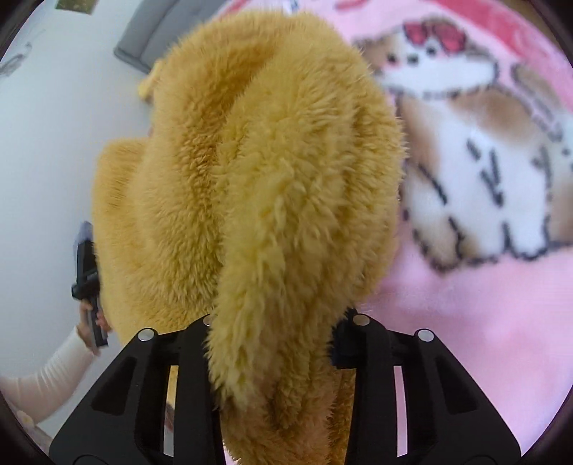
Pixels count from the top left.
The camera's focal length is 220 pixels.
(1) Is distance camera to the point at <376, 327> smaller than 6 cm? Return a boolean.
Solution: false
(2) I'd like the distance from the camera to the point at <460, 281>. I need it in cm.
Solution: 9.0 cm from the camera.
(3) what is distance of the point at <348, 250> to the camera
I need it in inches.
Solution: 2.9 in, roughly.
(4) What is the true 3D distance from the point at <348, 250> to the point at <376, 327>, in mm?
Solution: That's roughly 33 mm.
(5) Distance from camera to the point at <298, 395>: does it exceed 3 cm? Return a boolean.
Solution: true
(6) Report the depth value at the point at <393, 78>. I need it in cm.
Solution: The camera is 13.8 cm from the point at <393, 78>.
